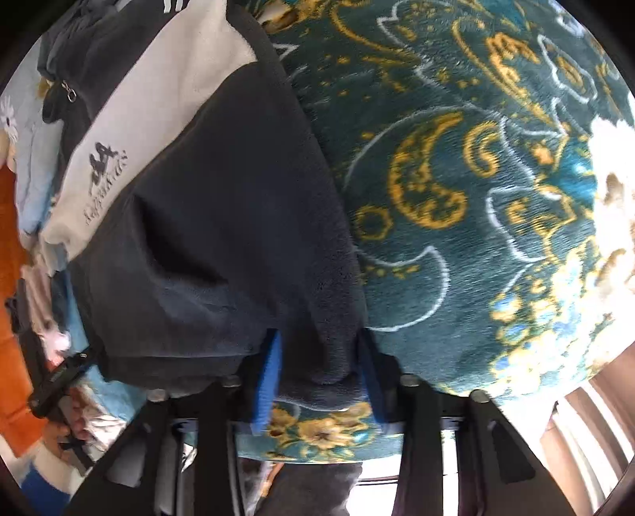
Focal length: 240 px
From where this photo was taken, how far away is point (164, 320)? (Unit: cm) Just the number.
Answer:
14.8
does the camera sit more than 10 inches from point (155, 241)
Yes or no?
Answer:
No
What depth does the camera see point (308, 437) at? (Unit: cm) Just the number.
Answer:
14.5
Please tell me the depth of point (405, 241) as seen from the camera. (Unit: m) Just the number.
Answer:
0.105
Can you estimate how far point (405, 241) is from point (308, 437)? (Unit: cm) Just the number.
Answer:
14.5
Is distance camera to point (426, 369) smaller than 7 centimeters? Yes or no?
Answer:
No
